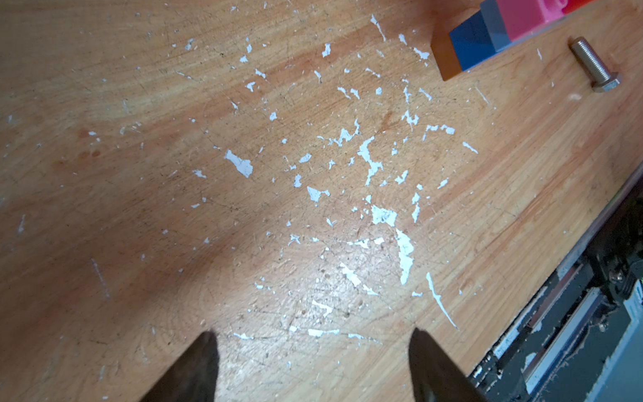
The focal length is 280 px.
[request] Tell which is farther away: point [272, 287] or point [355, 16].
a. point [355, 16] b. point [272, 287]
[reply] a
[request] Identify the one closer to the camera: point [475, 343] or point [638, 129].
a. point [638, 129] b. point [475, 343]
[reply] b
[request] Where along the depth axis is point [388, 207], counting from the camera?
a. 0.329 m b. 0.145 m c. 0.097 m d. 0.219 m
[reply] d
